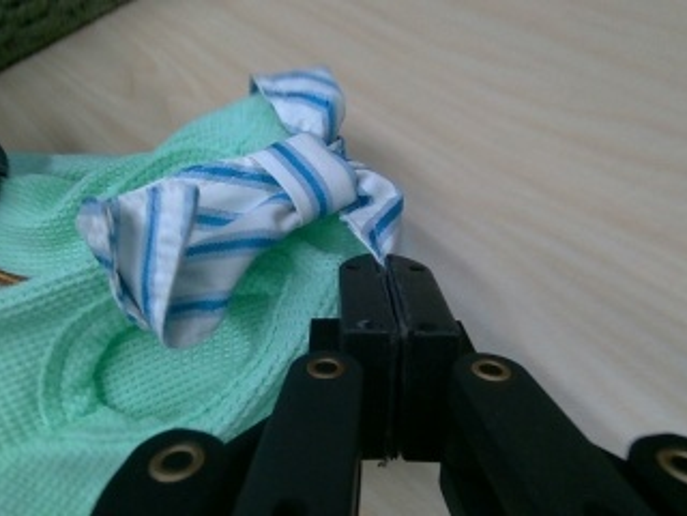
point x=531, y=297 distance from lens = 162 mm
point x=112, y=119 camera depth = 244 mm
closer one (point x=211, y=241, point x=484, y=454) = point x=484, y=454
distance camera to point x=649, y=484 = 52 mm
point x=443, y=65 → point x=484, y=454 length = 213 mm
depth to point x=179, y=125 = 234 mm
